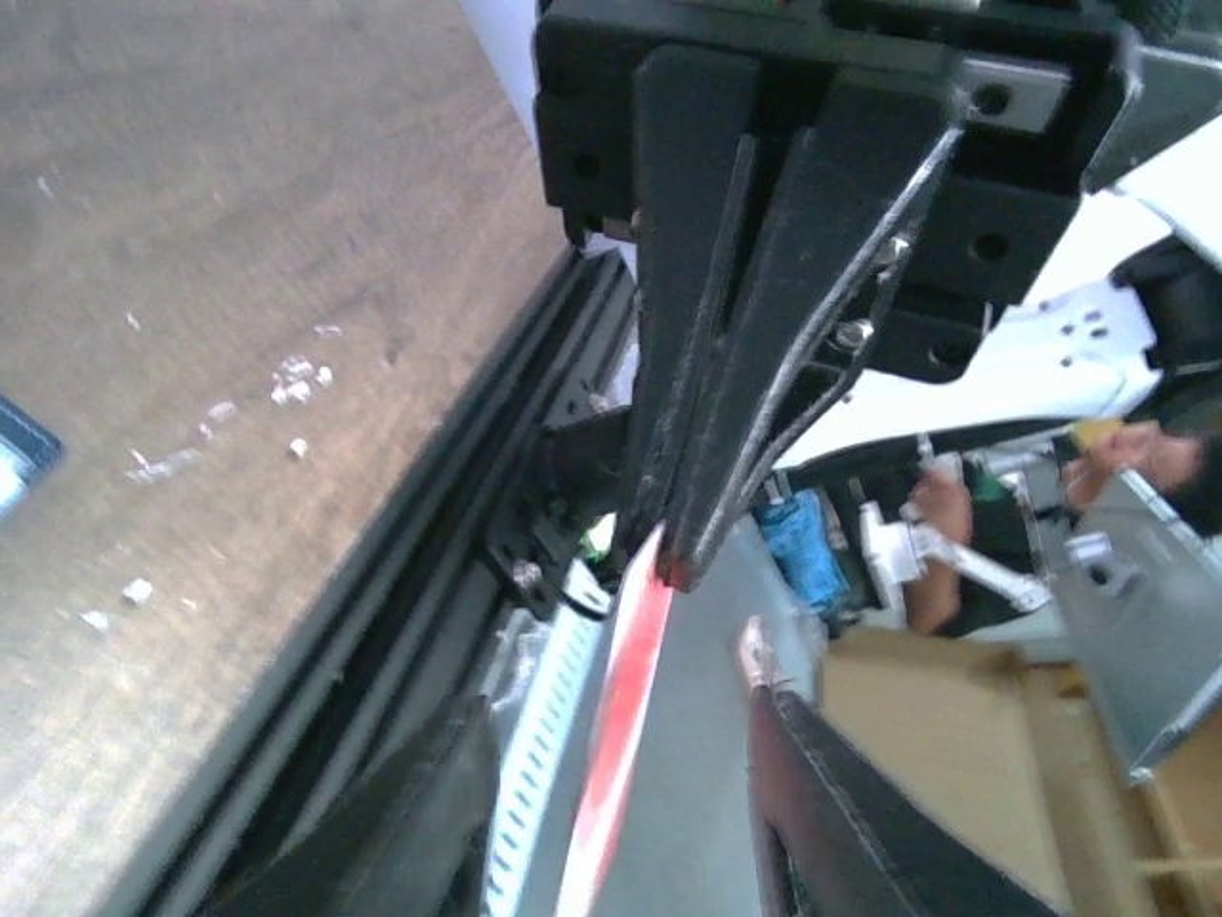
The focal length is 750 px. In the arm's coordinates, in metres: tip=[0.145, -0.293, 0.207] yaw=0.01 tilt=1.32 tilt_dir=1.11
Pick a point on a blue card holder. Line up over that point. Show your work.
Blue card holder: at (31, 449)
Where the gripper would land: left of the image
Offset right in the image: about -0.019 m, after correcting for the viewing angle (in raw pixels, the point is right of the landing spot)
Offset up in the image: about 0.103 m
Image right, in the arm's axes = (cos(yaw), sin(yaw)) = (cos(0.01), sin(0.01)) = (1.000, 0.010)
Image up, in the arm's axes = (-sin(yaw), cos(yaw)) = (-0.010, 1.000)
Move = offset right * image right + offset up * image up = -0.019 * (1.000, 0.010) + 0.103 * (-0.010, 1.000) = (-0.020, 0.103) m
Goal = tip + move = (0.145, -0.293) + (-0.020, 0.103) = (0.125, -0.190) m
Length of the move = sqrt((-0.020)^2 + 0.103^2) = 0.105 m
Lined up before moving (within 0.02 m)? 0.105 >= 0.02, so no
